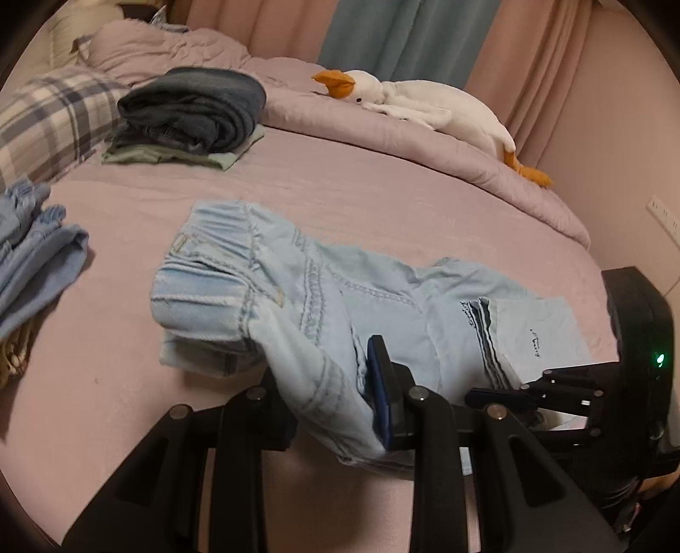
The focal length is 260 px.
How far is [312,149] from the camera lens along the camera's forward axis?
0.424 meters

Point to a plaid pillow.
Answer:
(51, 115)

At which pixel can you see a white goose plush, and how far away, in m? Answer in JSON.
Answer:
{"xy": [425, 106], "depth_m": 0.612}

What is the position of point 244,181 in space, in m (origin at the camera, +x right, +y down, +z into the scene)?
(-0.119, -0.118, 0.291)

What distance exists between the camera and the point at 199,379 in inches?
5.14

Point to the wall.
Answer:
(638, 170)

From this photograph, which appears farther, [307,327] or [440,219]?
[440,219]

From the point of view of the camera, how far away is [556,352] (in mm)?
228

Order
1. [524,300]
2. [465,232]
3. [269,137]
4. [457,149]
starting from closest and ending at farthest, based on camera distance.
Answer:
1. [524,300]
2. [465,232]
3. [269,137]
4. [457,149]

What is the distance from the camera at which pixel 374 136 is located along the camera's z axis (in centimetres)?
48.2

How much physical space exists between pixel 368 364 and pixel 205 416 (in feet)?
0.229

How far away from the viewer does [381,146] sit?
497 mm

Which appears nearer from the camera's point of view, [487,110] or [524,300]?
[524,300]

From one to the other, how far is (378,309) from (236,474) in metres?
0.145

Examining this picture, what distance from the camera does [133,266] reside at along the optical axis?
16.4 centimetres

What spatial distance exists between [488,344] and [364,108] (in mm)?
581

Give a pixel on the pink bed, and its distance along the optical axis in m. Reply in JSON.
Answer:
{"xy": [383, 192], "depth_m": 0.368}

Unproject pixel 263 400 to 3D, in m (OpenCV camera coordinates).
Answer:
(-0.024, 0.039, 0.073)

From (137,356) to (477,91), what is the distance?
1.668 meters

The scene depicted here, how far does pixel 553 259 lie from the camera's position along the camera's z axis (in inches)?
17.19

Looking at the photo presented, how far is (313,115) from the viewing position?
44.6 centimetres
